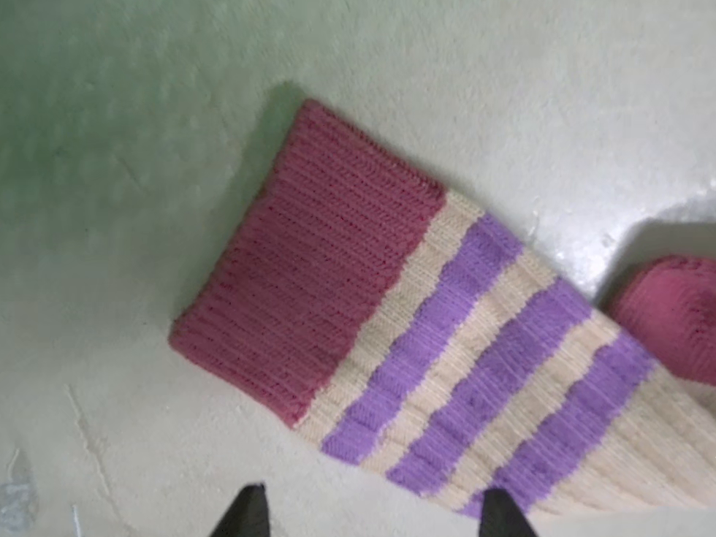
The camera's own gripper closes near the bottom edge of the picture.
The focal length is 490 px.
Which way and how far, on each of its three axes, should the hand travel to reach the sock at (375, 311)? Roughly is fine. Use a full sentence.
Your fingertips get to the sock at (375, 311) if you move the hand 0 cm left, 1 cm up and 5 cm forward.

